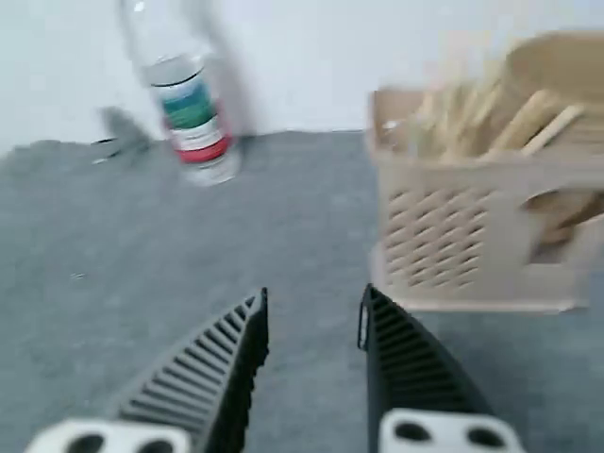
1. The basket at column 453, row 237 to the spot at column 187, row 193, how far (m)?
0.264
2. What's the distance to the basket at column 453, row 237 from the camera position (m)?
0.243
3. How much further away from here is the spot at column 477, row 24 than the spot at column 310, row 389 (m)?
0.109
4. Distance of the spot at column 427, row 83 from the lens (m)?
0.432
